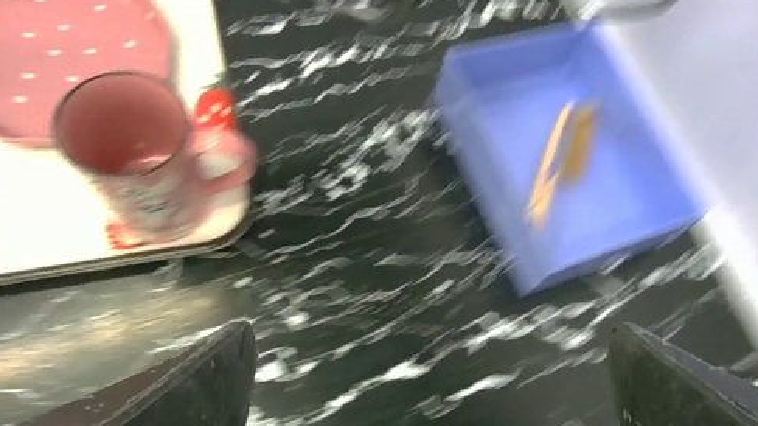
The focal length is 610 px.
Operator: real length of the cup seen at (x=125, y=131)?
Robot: Roughly 12.9 cm.
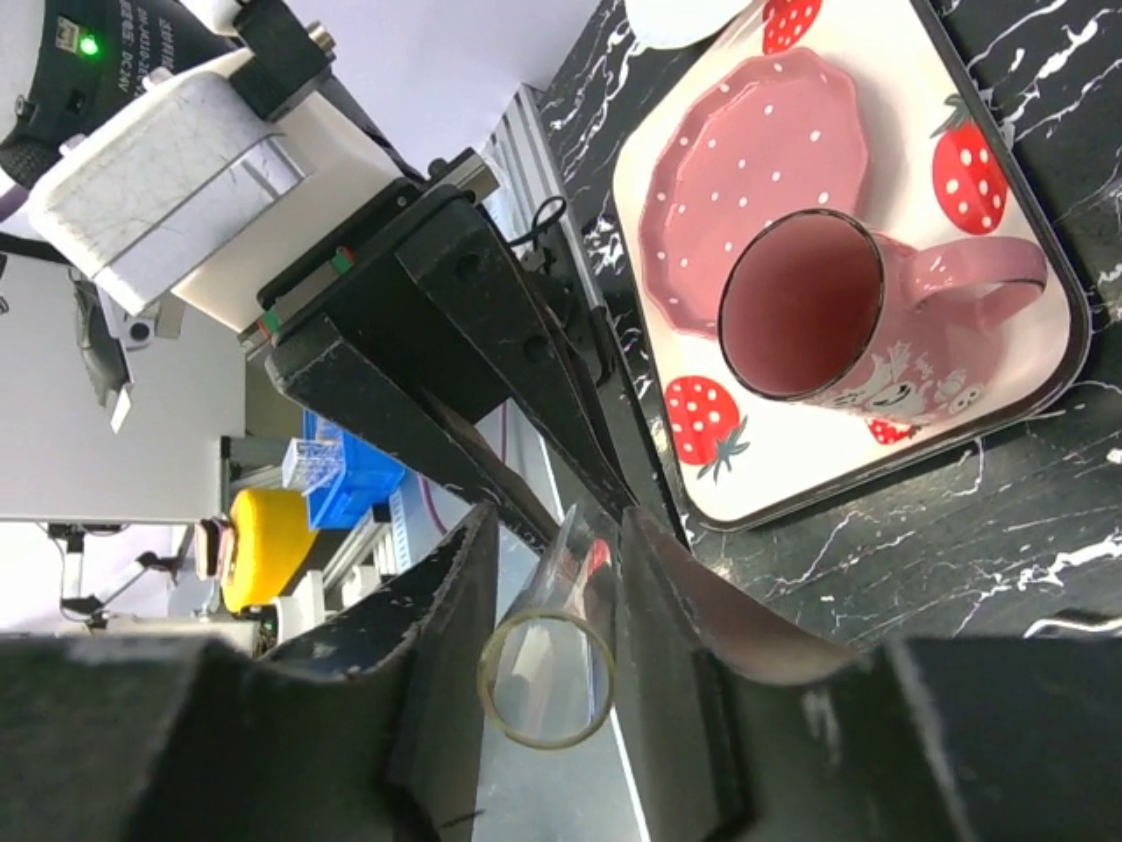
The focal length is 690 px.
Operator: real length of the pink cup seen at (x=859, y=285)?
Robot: Roughly 13.4 cm.
